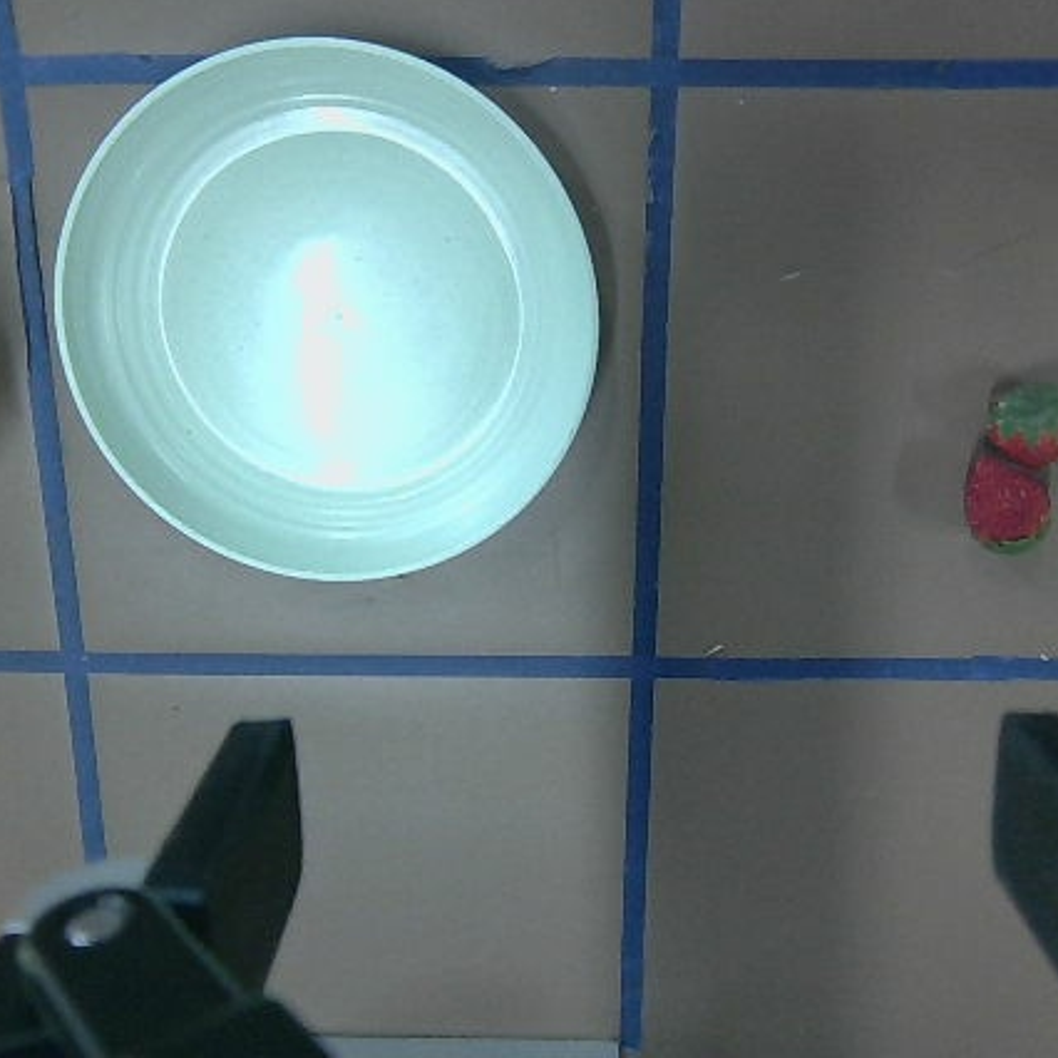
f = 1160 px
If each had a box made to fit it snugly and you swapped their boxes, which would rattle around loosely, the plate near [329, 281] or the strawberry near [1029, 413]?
the strawberry
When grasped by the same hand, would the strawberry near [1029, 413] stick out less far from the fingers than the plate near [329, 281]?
yes
